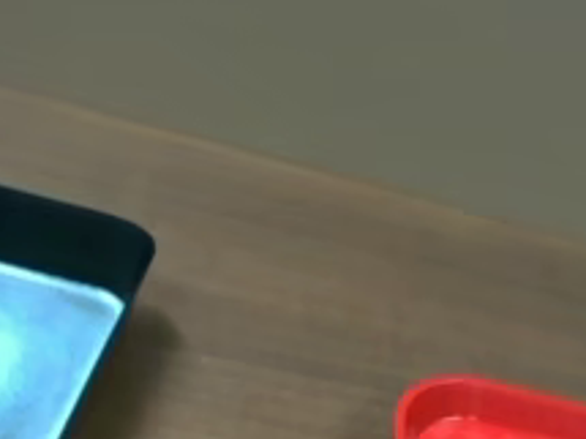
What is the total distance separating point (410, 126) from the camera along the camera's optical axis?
0.610 metres

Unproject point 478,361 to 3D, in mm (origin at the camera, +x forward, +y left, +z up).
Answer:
(459, -98, -75)

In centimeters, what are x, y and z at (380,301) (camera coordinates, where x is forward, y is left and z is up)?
(48.8, -4.9, -4.6)

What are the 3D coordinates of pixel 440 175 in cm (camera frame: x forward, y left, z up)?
(62.4, -10.4, 3.0)

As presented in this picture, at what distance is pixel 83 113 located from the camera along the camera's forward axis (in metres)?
0.605

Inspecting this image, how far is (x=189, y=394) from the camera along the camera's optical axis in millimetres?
379

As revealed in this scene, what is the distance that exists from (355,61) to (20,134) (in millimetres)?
219

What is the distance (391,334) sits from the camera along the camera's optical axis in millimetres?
460

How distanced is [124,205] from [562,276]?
282mm

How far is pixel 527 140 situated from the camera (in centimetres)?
60.8

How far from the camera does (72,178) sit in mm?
522

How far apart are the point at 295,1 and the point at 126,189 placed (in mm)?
166

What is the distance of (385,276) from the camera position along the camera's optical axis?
0.512 meters

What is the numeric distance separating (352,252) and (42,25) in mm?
258

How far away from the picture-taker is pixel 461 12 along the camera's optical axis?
0.574m

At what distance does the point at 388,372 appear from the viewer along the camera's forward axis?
430mm

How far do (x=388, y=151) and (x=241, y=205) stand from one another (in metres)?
0.128
